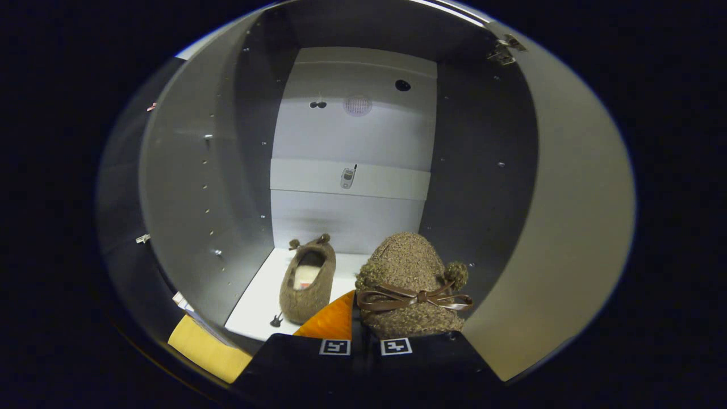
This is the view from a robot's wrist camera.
Q1. Distance of the surface at x=513, y=166 from the lens in cm? No need to be exact. Say it as you would aloud.
A1. Sixteen centimetres.

Q2. Distance to the surface at x=434, y=234 exceeds distance to the white cabinet floor located at x=255, y=301 by how much in cm? No need to be exact. Say it as you would aloud.
A2. Thirteen centimetres.

Q3. what is distance of the open cabinet located at x=352, y=136 to the camera
Use cm. No need to be exact. Say it as you would aloud.
A3. Thirty-six centimetres.

Q4. How far is the white cabinet floor located at x=255, y=301 to the open cabinet located at x=352, y=136 in cm? No need to be exact. Say it as you would aloud.
A4. Thirty-nine centimetres.

Q5. Which one is farther, camera-wise: the surface at x=237, y=108 or the surface at x=396, y=74?
A5. The surface at x=396, y=74.

Q6. What's the length of the vector from the surface at x=452, y=214 to the surface at x=513, y=166 in cm? No need to be exact. Say it as you would aloud.
A6. Fifteen centimetres.

Q7. Tell me which of the surface at x=452, y=214 and the surface at x=356, y=333 sits nearer to the lens.
A7. The surface at x=356, y=333.

Q8. does the surface at x=481, y=303 exceed 29 centimetres in distance from the camera
A8. Nope.

